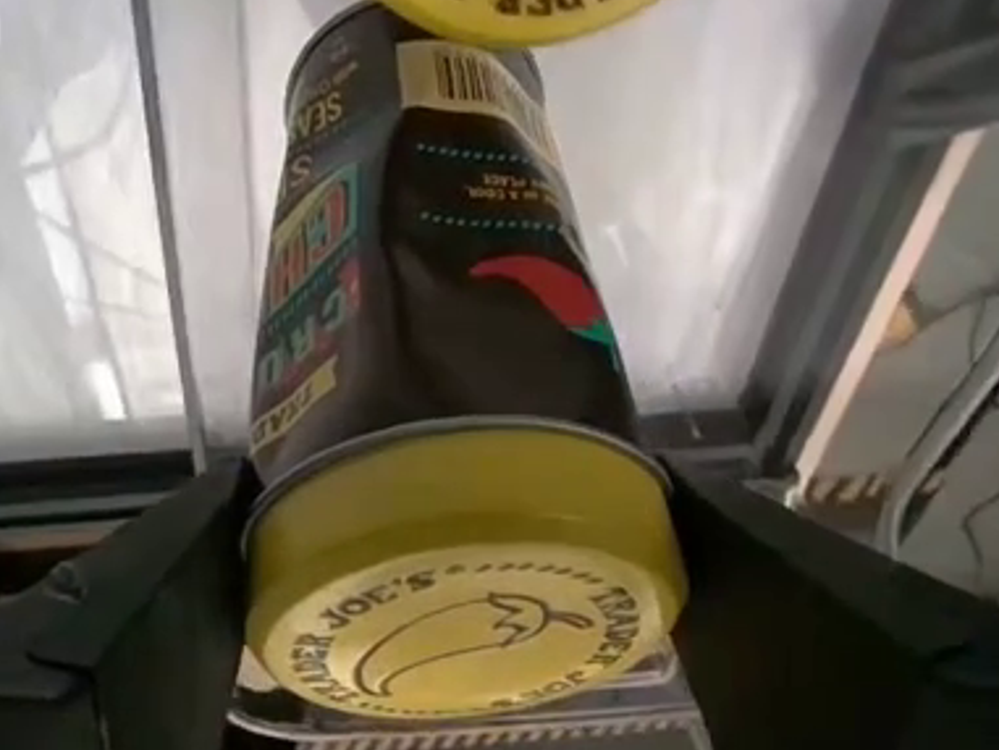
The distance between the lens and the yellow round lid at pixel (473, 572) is 8.3 cm.
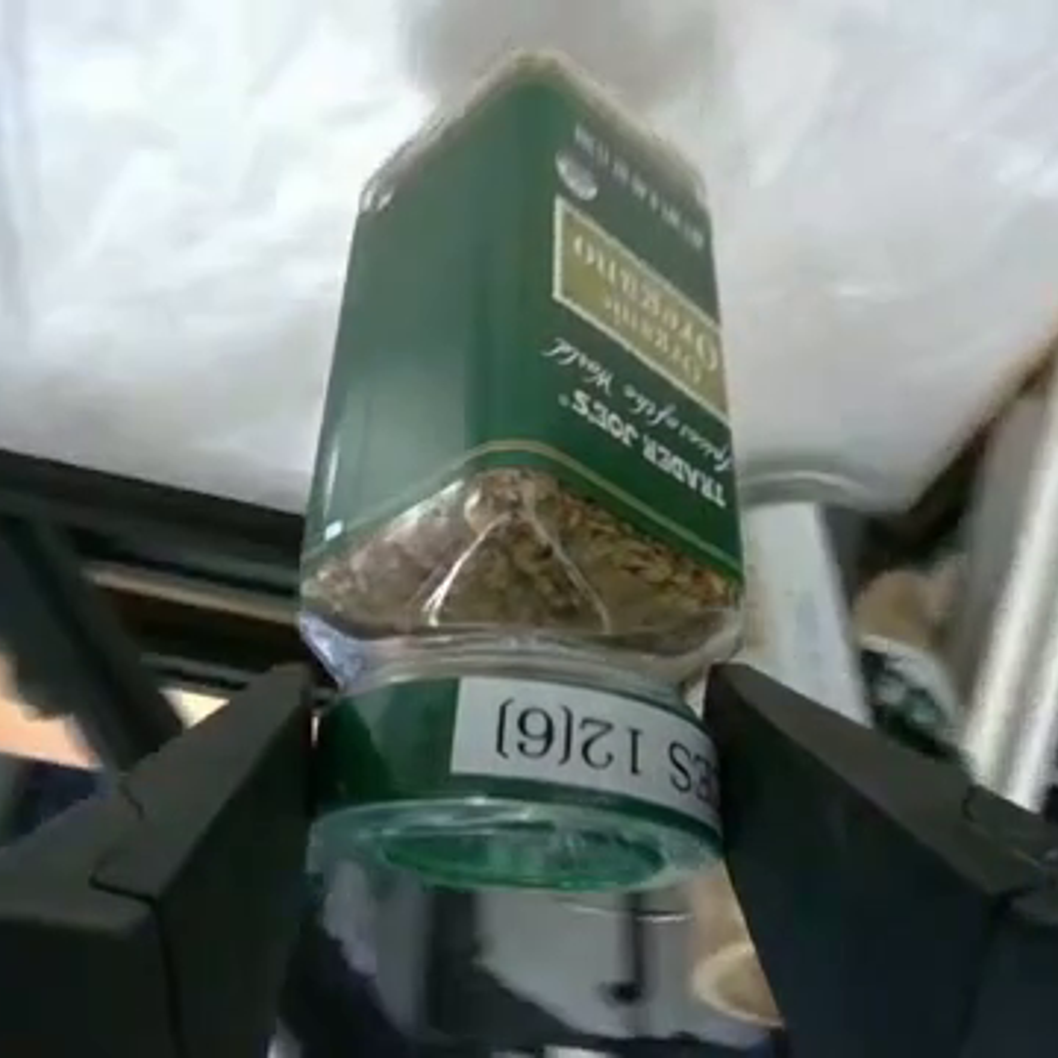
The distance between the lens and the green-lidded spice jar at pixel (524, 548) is 10.0 cm.
